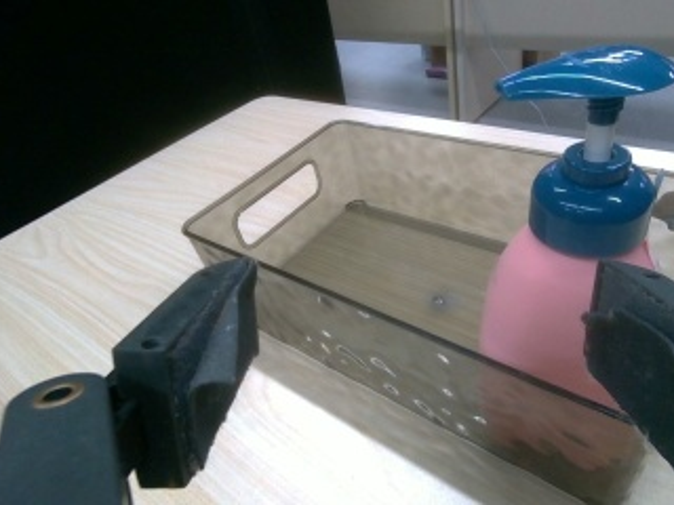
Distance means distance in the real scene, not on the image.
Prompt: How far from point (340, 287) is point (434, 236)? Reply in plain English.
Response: The straight-line distance between point (434, 236) and point (340, 287) is 8.3 cm.

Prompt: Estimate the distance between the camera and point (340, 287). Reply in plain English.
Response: The range from the camera to point (340, 287) is 32.6 cm.

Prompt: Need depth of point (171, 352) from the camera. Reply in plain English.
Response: In camera coordinates, point (171, 352) has a depth of 6.6 cm.

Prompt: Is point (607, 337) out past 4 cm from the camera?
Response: Yes

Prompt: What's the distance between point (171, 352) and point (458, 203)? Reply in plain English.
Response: The straight-line distance between point (171, 352) and point (458, 203) is 29.5 cm.

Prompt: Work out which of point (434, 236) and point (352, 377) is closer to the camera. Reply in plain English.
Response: Out of point (434, 236) and point (352, 377), closest to the camera is point (352, 377).

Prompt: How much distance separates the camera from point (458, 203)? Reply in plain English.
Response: The estimated depth of point (458, 203) from the camera is 33.4 cm.

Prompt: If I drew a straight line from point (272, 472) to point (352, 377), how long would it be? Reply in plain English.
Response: The straight-line distance between point (272, 472) and point (352, 377) is 6.3 cm.

